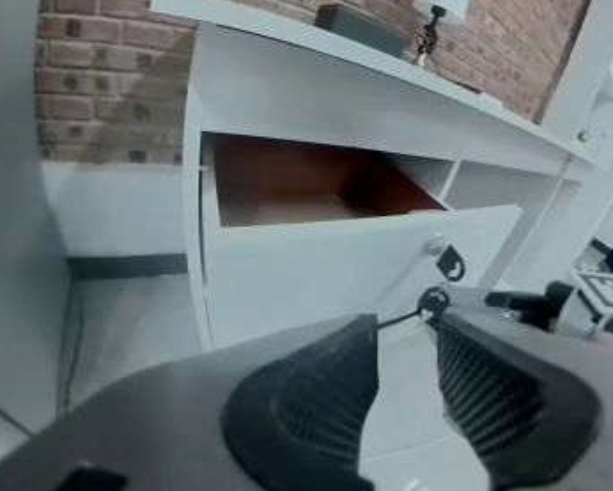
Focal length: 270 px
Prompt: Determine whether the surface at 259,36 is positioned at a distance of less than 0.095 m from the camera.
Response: no

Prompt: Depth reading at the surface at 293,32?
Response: approx. 0.12 m

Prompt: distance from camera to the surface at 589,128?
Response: approx. 1.09 m

